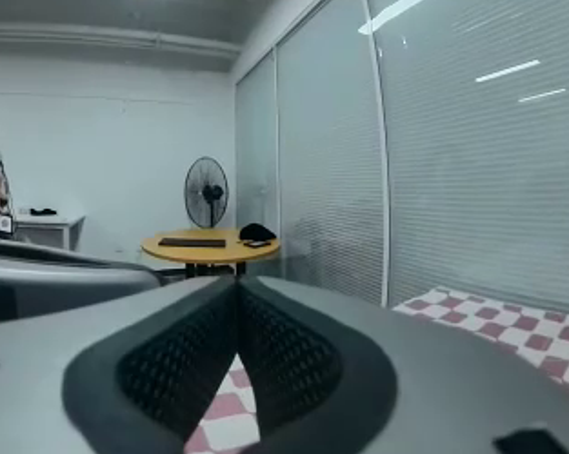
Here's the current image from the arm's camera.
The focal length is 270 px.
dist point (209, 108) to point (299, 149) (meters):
1.69
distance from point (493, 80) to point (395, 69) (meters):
0.47
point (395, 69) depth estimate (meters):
1.09
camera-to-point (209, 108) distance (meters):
2.96
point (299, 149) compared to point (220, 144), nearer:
point (299, 149)
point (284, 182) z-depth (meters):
2.12
